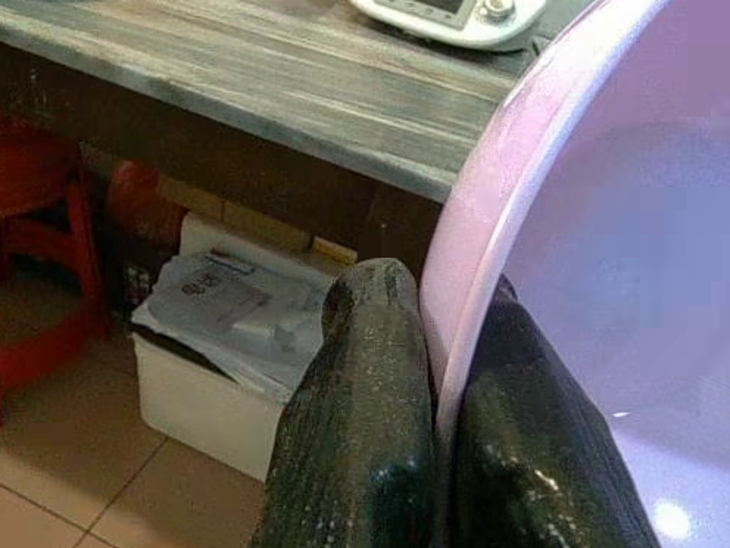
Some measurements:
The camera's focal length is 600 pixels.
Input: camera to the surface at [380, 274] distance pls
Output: 8.5cm.
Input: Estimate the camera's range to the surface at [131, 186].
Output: 110.7cm.
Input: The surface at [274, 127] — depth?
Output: 40.2cm.
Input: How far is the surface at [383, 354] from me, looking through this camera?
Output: 6.7cm.
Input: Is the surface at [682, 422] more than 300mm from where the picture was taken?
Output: No.
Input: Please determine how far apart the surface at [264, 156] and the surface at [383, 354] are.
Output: 38.4cm.
